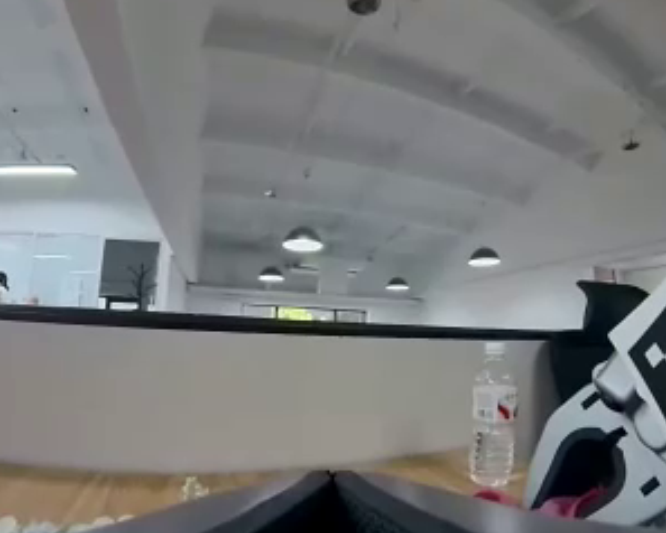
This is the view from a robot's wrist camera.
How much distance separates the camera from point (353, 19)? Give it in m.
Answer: 2.63 metres
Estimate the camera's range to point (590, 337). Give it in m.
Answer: 0.72 metres
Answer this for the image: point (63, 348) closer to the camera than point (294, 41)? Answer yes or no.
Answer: yes
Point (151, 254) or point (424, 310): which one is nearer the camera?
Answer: point (151, 254)
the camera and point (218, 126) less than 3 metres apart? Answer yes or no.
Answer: no
